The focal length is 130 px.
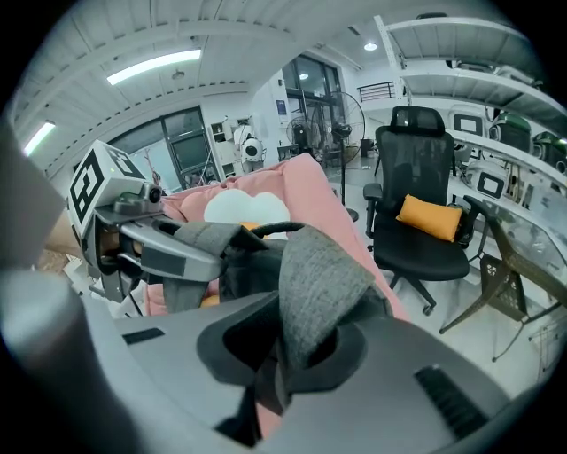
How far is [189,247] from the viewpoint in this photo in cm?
10.9

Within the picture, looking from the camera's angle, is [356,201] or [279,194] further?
[356,201]

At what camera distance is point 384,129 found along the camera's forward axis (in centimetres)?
62.4

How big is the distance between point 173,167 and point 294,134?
11.209 ft

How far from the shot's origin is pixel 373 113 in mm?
5015

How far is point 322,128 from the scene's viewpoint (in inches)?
175.04

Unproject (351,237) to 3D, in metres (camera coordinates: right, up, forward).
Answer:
(0.175, -0.030, 0.342)

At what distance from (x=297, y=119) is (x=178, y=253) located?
16.618ft

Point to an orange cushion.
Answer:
(430, 218)

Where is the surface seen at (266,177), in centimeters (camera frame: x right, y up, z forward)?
(-7.1, 16.9, 44.9)

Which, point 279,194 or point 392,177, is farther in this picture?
point 392,177

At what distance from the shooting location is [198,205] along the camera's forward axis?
40.9 cm

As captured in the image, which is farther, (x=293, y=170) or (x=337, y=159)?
(x=337, y=159)

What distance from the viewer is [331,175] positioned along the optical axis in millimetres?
2800

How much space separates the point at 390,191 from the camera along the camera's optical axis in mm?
726

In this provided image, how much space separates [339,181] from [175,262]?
8.516 feet

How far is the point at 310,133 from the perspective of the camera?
372.7 centimetres

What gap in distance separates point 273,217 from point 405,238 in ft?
2.380
